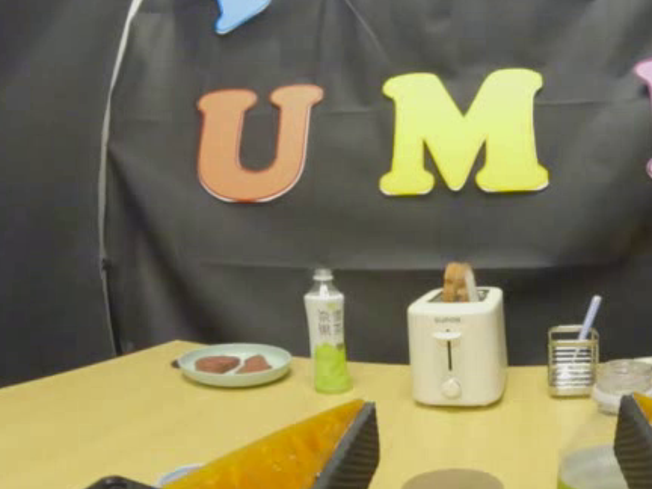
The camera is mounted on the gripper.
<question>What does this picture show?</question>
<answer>A robot gripper's view of a table with a toaster holding bread, a bottle, a plate of dark reddish-brown food and a small holder, in front of a dark cloth with colourful letters on it.</answer>
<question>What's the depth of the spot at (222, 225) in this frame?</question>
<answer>~105.1 cm</answer>
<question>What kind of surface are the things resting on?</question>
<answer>A light wood-coloured tabletop</answer>
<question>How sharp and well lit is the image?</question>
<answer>It is brightly lit but a little soft, without much fine detail.</answer>
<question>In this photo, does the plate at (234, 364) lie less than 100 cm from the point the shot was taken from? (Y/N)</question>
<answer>Y</answer>
